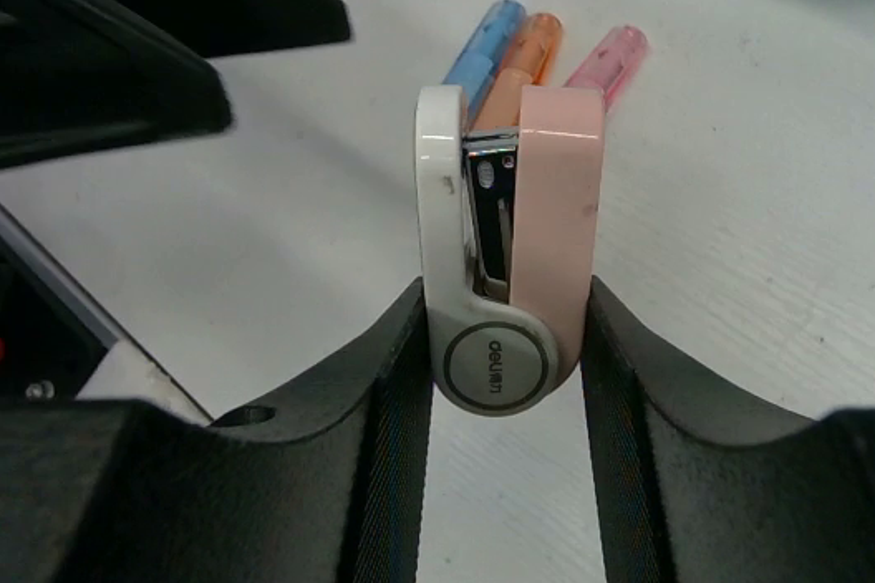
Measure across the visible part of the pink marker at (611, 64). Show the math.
Actual size ~ 2.2 cm
Edges: (594, 51), (630, 78)
Size in the image = sqrt((630 - 594)**2 + (78 - 51)**2) = 45 px
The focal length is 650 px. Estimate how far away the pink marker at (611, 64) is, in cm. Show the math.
Distance from the camera = focal length * actual size / size in the image = 650 * 2.2 / 45 = 31.8 cm
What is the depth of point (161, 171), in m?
0.39
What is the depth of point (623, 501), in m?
0.09
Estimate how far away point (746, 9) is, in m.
0.32
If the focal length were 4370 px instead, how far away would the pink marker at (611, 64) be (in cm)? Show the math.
Distance from the camera = focal length * actual size / size in the image = 4370 * 2.2 / 45 = 213.6 cm
